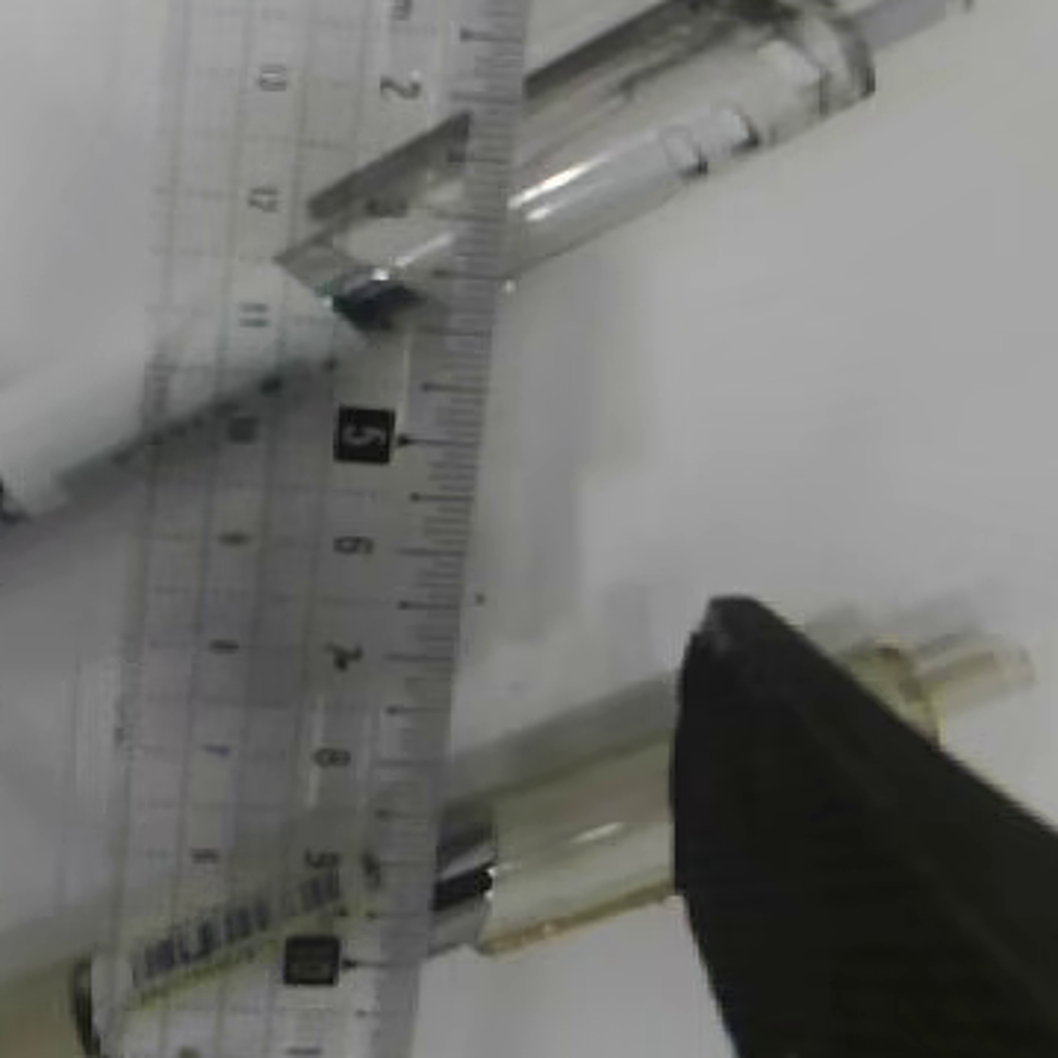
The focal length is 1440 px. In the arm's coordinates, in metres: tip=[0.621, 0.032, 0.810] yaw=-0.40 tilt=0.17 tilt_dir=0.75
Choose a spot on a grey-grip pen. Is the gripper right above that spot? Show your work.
Grey-grip pen: at (69, 443)
Where the gripper would land: (311, 569)
Offset right in the picture: about -0.021 m
Offset up in the picture: about 0.015 m
Picture right, in the arm's axes = (cos(yaw), sin(yaw)) = (cos(-0.40), sin(-0.40)) = (0.921, -0.389)
Picture up, in the arm's axes = (-sin(yaw), cos(yaw)) = (0.389, 0.921)
Move = offset right * picture right + offset up * picture up = -0.021 * (0.921, -0.389) + 0.015 * (0.389, 0.921) = (-0.014, 0.022) m
Target = tip + move = (0.621, 0.032) + (-0.014, 0.022) = (0.607, 0.054) m
Length of the move = sqrt((-0.014)^2 + 0.022^2) = 0.026 m
Lined up (within 0.02 m)? 0.026 >= 0.02, so no
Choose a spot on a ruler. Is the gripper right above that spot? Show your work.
Ruler: at (334, 369)
Where the gripper would land: (311, 569)
Offset right in the picture: about 0.002 m
Offset up in the picture: about 0.020 m
Picture right, in the arm's axes = (cos(yaw), sin(yaw)) = (cos(-0.40), sin(-0.40)) = (0.921, -0.389)
Picture up, in the arm's axes = (-sin(yaw), cos(yaw)) = (0.389, 0.921)
Move = offset right * picture right + offset up * picture up = 0.002 * (0.921, -0.389) + 0.020 * (0.389, 0.921) = (0.010, 0.018) m
Target = tip + move = (0.621, 0.032) + (0.010, 0.018) = (0.631, 0.050) m
Length of the move = sqrt(0.010^2 + 0.018^2) = 0.021 m
Lined up (within 0.02 m)? 0.021 >= 0.02, so no
